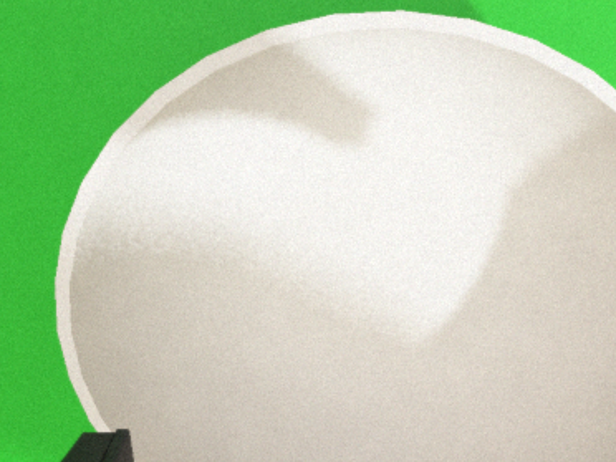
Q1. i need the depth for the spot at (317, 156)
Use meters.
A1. around 0.189 m

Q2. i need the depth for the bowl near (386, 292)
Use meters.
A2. around 0.205 m

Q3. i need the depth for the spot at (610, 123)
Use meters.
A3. around 0.150 m

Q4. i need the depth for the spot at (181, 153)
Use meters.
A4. around 0.173 m

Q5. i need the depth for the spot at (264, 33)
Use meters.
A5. around 0.139 m

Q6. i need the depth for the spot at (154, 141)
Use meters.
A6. around 0.162 m

